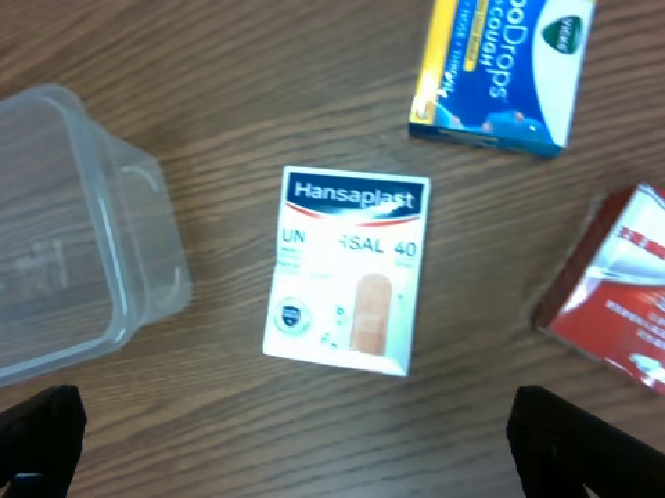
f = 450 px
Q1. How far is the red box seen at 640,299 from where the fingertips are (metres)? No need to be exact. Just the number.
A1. 0.21

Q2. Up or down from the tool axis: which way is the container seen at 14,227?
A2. down

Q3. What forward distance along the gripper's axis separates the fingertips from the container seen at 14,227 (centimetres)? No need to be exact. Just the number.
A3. 23

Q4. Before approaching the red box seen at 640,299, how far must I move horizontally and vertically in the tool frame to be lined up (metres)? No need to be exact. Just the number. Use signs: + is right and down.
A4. (0.17, 0.04)

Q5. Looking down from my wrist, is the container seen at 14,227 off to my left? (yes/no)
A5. yes

